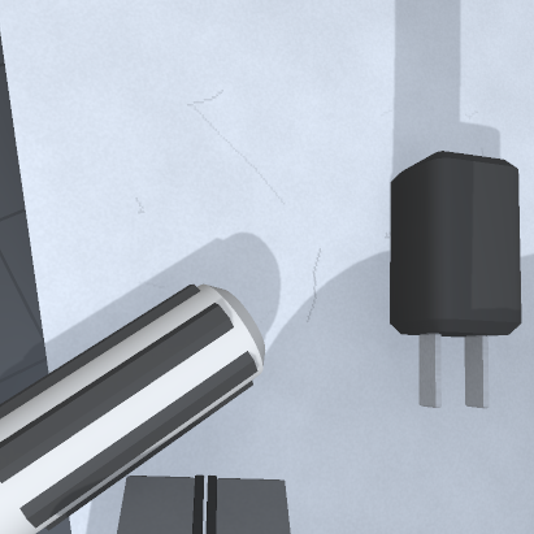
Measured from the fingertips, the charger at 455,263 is 72 mm away.
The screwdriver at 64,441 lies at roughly 98 mm from the camera.
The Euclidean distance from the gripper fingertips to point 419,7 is 136 mm.
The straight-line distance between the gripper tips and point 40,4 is 111 mm.
